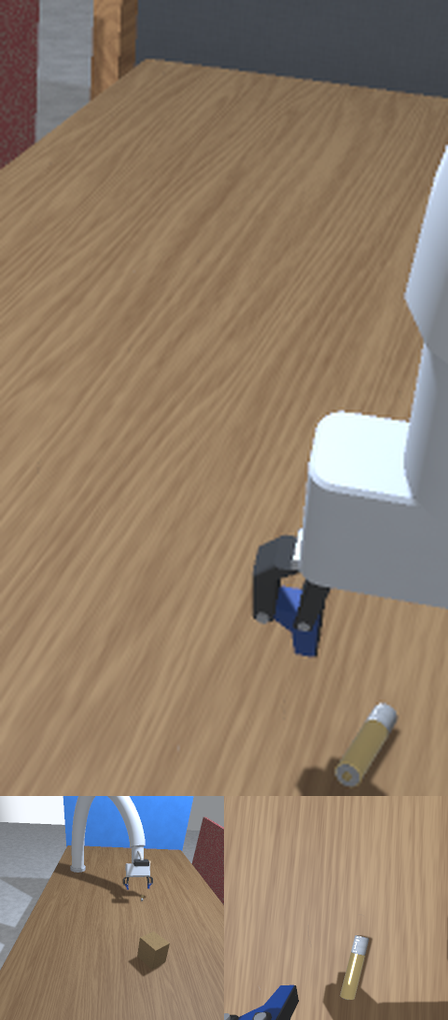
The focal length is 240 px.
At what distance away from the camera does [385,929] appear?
0.175m

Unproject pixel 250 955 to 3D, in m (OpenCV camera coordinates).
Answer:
(-0.062, 0.035, 0.197)

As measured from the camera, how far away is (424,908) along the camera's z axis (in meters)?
0.170

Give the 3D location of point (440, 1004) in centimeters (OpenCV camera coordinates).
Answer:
(7.4, 6.9, 16.0)

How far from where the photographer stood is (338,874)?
189 mm

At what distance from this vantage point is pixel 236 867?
8.20 inches

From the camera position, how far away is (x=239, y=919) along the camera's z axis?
203mm

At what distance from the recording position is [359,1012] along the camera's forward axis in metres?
0.173

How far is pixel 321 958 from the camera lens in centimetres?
18.4

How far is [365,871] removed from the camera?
184 millimetres

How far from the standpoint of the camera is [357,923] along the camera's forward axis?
181mm

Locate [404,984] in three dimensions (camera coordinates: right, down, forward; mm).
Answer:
(49, 56, 167)
